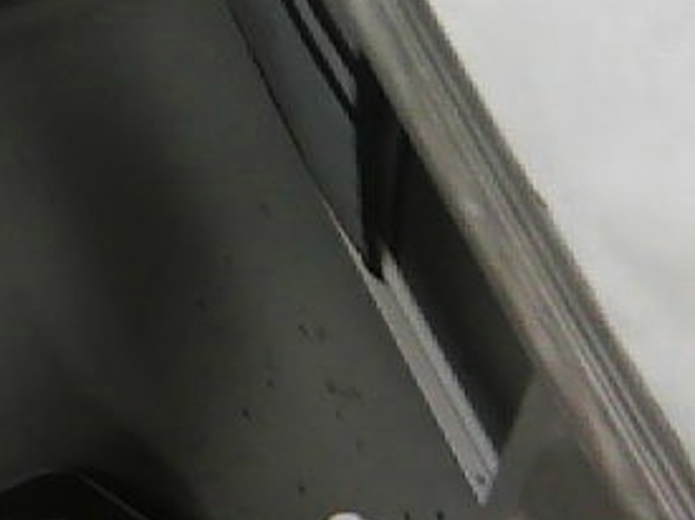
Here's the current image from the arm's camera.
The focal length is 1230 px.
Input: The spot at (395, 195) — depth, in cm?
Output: 61.4 cm
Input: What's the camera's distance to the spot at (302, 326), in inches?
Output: 49.0 in
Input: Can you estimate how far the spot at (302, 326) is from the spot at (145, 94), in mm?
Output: 318 mm
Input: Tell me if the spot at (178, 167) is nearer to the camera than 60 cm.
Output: no
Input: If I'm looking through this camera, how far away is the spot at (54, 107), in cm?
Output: 135.3 cm
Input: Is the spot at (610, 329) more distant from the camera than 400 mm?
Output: no
